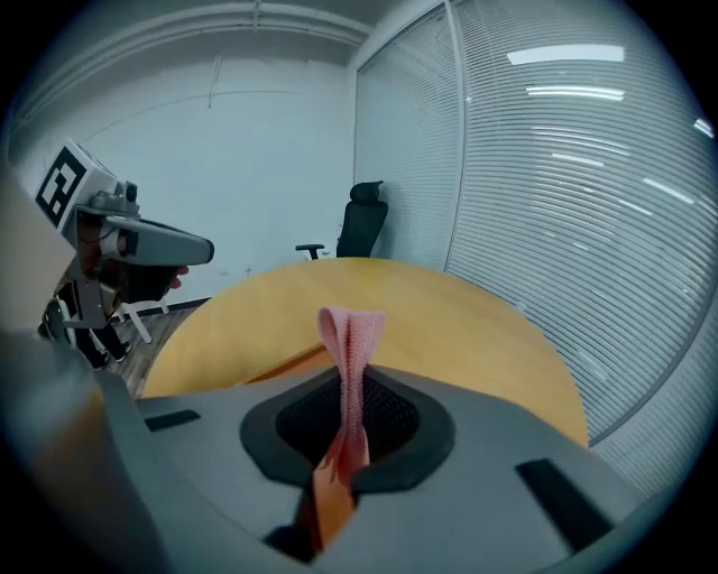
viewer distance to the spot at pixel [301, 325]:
0.36 m
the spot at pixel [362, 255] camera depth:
1.24 m
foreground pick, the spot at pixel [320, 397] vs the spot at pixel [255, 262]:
The spot at pixel [320, 397]
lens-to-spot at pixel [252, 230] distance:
1.50 m
